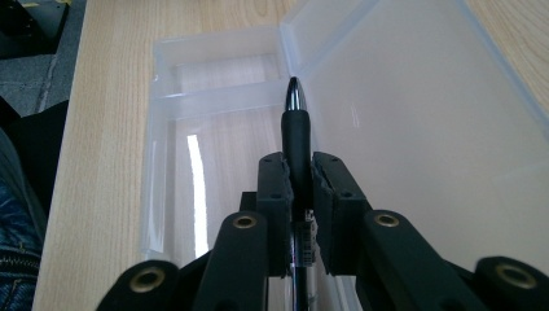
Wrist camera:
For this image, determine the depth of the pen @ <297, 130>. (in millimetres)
99 mm
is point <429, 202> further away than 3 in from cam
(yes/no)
yes
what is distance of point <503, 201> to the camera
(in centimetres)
12.7 cm
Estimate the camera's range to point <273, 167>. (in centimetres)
9.4 cm
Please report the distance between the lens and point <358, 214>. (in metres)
0.077 m
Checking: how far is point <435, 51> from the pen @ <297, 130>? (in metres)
0.127 m
